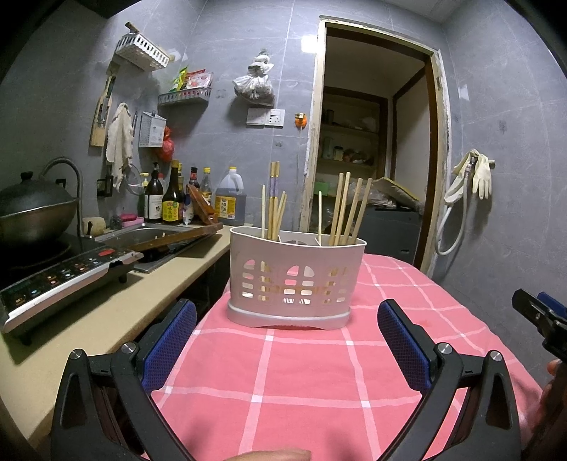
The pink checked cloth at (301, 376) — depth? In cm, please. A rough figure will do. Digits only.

20

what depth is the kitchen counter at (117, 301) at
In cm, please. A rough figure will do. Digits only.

25

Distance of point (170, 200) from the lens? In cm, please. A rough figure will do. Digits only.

78

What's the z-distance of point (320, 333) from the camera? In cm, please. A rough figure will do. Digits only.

28

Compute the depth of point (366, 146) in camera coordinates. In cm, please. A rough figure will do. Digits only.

206

